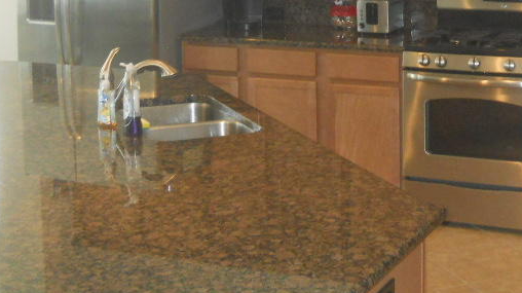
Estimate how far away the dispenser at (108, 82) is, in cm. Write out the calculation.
Edge pixels: (112, 48), (108, 127)
Actual size: about 27.5 cm
Apparent size = sqrt((112 - 108)^2 + (127 - 48)^2) = 79 px
Focal length: about 1130 px
Depth = focal length * actual size / apparent size = 1130 * 27.5 / 79 = 393.4 cm
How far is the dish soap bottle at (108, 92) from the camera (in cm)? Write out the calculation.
Edge pixels: (111, 49), (107, 127)
Actual size: about 27.3 cm
Apparent size = sqrt((111 - 107)^2 + (127 - 49)^2) = 78 px
Depth = focal length * actual size / apparent size = 1130 * 27.3 / 78 = 395.5 cm
